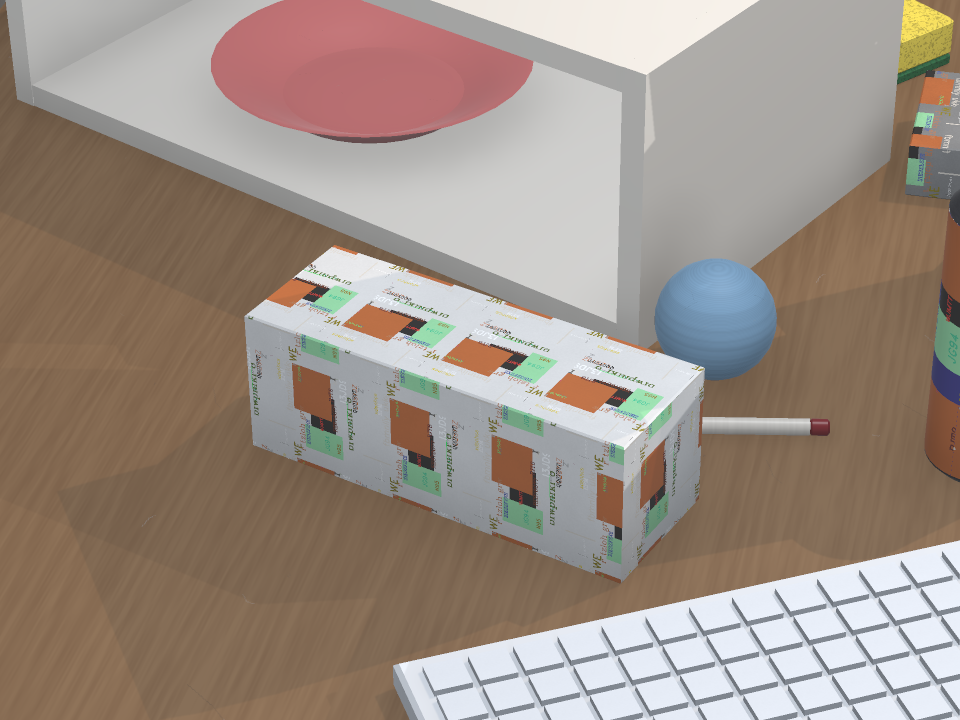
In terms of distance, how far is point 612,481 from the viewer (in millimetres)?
1117

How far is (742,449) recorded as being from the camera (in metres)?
1.224

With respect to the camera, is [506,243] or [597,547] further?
[506,243]

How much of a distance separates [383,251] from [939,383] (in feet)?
1.038

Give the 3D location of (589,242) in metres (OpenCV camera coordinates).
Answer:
(0.054, -0.058, 1.348)

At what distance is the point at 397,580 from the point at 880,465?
229 millimetres

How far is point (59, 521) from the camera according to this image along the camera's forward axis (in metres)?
1.184

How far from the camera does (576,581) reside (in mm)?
1146

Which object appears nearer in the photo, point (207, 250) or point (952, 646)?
point (952, 646)

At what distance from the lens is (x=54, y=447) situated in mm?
1229

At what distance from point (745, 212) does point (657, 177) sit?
0.096 meters

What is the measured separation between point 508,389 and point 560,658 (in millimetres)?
124

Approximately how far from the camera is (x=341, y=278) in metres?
1.213

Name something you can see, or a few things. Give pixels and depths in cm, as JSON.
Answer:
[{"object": "plate", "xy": [359, 71], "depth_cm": 149.0}, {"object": "ball", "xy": [716, 317], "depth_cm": 123.2}]

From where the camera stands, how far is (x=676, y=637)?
109.0 centimetres

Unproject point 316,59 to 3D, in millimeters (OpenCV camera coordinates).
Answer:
(-91, -167, 1502)

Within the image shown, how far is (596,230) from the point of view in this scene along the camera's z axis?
1357 millimetres

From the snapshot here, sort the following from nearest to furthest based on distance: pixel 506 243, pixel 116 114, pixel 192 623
pixel 192 623
pixel 506 243
pixel 116 114
